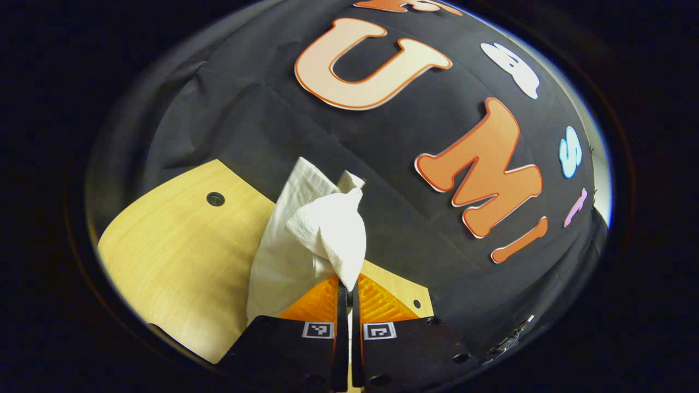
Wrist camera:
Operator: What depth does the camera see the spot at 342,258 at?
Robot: 11.6cm
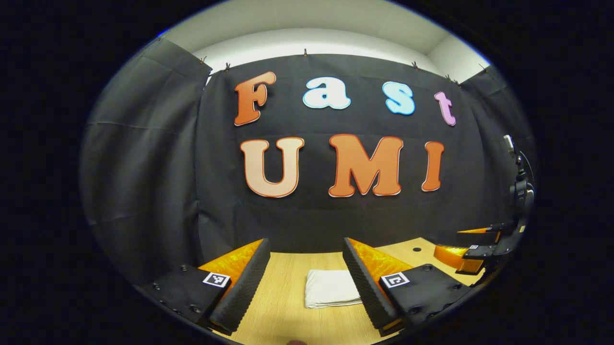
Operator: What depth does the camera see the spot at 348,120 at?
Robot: 53.2cm
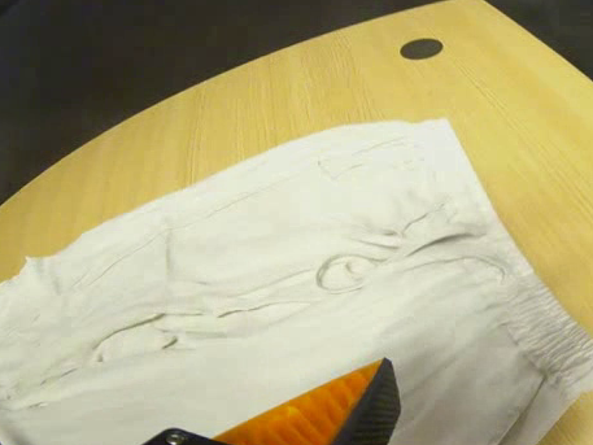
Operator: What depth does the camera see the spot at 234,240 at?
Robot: 34.7cm
